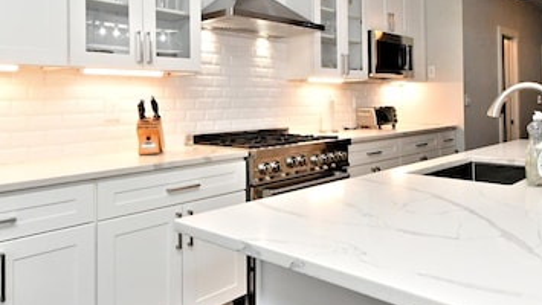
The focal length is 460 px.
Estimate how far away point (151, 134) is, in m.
2.555
